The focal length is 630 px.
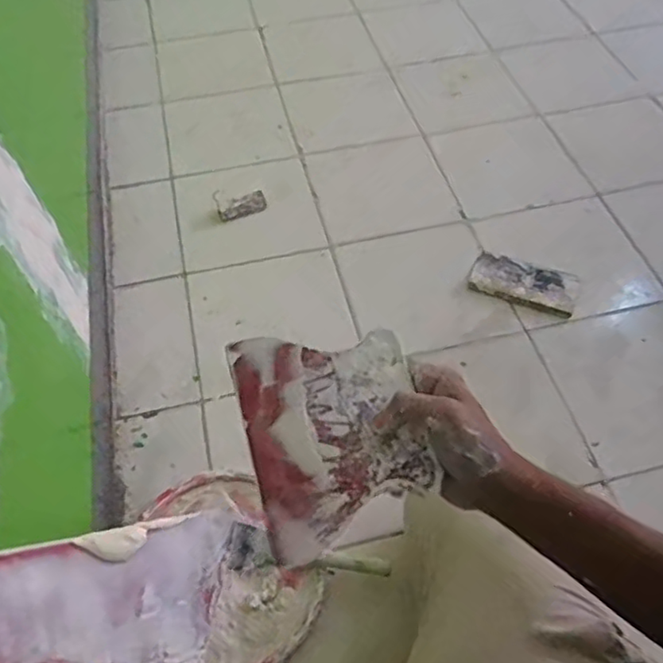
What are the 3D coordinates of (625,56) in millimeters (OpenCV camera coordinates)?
(974, -914, 2082)

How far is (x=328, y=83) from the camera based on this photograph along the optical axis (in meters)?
1.54

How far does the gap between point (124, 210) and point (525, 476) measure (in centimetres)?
111.5

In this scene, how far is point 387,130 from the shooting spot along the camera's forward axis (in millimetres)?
1505

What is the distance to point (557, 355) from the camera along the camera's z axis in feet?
3.58

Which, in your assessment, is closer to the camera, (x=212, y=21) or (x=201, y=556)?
(x=201, y=556)

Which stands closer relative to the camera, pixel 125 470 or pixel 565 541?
pixel 565 541

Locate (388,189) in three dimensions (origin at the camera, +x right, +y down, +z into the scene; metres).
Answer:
(0.144, -0.360, 1.590)

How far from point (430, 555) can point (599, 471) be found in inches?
14.79

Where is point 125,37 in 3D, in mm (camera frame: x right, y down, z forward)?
(-585, -832, 1778)

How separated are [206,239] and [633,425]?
0.88 m

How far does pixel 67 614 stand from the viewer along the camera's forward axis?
36.7cm

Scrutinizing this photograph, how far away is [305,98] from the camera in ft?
5.12

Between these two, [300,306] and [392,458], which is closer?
[392,458]

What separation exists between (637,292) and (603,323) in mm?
104

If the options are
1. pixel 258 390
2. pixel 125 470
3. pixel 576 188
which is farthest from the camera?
pixel 576 188

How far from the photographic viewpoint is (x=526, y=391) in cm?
105.6

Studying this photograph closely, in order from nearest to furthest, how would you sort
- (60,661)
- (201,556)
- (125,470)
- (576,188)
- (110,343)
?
(60,661), (201,556), (125,470), (110,343), (576,188)

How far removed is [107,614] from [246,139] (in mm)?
1388

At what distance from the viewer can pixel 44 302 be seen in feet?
2.75

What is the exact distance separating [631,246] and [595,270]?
0.476 ft

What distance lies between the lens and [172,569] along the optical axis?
41.9 cm

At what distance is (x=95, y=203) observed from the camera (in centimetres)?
140.2
